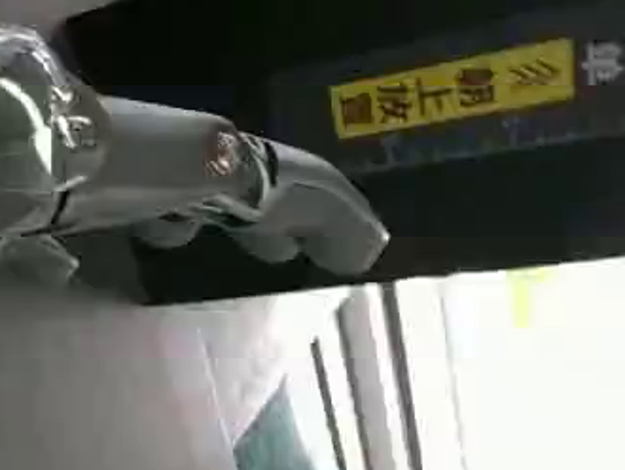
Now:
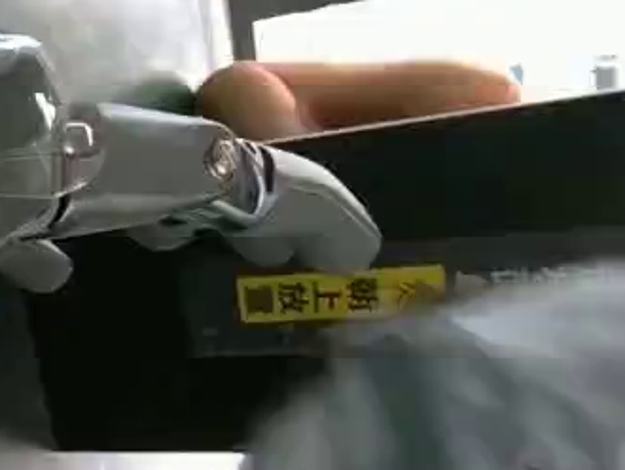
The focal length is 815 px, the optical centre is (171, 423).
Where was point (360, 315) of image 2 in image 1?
[474, 113]
